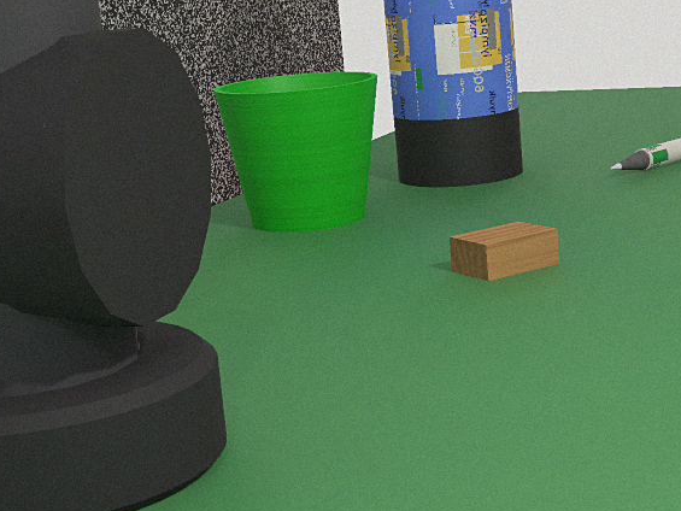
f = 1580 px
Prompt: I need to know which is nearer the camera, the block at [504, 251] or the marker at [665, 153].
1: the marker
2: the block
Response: 2

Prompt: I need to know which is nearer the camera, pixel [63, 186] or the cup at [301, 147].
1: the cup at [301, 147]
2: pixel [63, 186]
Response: 2

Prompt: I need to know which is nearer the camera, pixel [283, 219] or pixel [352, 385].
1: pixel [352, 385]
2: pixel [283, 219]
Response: 1

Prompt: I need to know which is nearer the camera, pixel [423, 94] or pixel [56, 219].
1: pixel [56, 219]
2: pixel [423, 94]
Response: 1

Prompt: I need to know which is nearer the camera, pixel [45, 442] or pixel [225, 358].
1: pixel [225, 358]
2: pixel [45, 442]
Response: 2

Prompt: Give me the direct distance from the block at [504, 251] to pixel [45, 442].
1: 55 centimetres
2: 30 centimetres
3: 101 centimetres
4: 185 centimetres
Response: 2

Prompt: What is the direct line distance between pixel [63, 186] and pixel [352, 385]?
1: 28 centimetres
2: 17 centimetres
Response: 2

